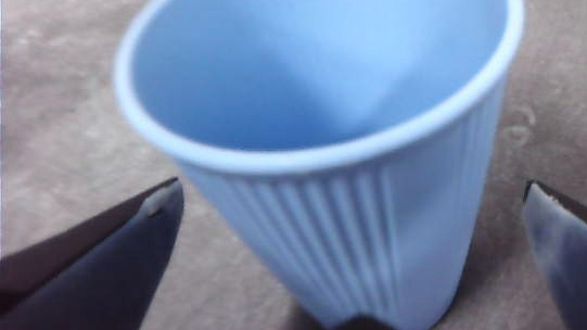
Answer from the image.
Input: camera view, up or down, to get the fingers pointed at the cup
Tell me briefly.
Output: Up, in its own frame.
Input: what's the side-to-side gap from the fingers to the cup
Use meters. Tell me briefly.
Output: Just about 0.012 m to the left.
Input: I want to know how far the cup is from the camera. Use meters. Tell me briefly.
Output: Roughly 0.157 m from the viewpoint.
